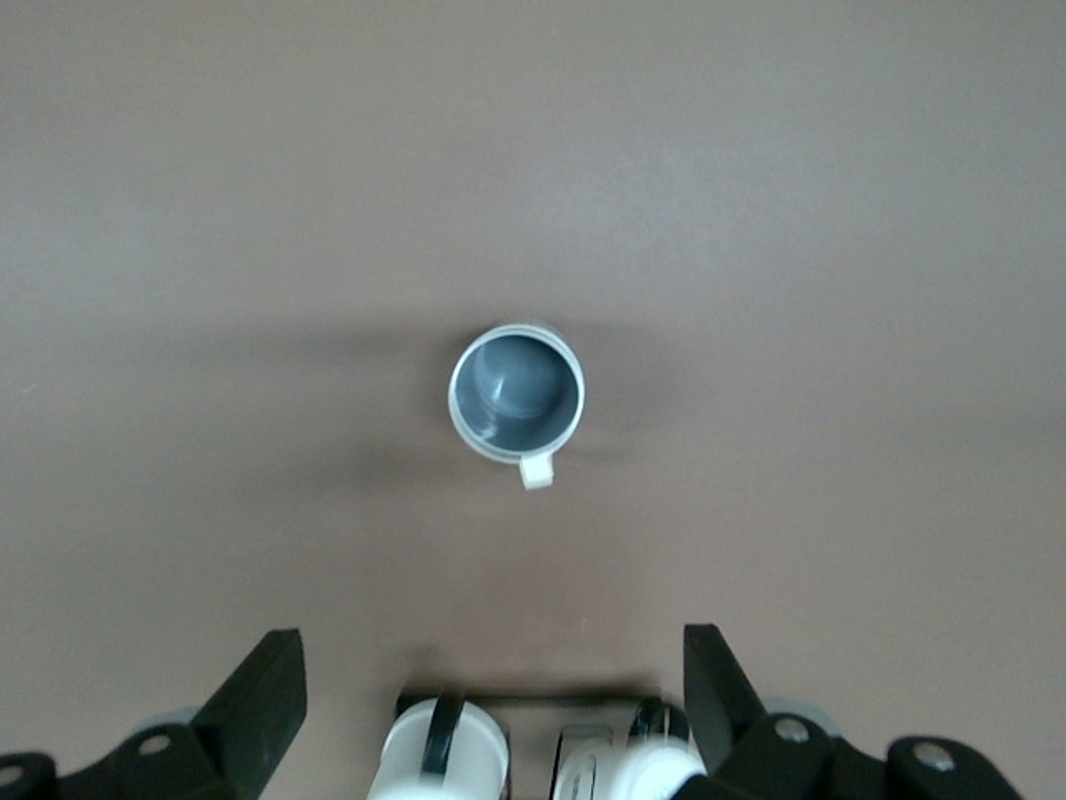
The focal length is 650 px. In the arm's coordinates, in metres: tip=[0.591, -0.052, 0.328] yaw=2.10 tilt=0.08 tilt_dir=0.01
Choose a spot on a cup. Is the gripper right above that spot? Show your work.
Cup: pixel (517, 390)
Spot straight below the gripper: (536, 400)
Offset right in the picture ≈ -0.014 m
Offset up in the picture ≈ 0.007 m
Picture right, in the arm's axes = (cos(yaw), sin(yaw)) = (cos(2.10), sin(2.10)) = (-0.505, 0.863)
Picture up, in the arm's axes = (-sin(yaw), cos(yaw)) = (-0.863, -0.505)
Move = offset right × picture right + offset up × picture up = -0.014 × (-0.505, 0.863) + 0.007 × (-0.863, -0.505) = (0.001, -0.016) m
New position = tip + move = (0.591, -0.052) + (0.001, -0.016) = (0.592, -0.068) m
Length of the move = √(0.001² + (-0.016)²) = 0.016 m
Lined up (within 0.02 m)? 0.016 < 0.02, so yes
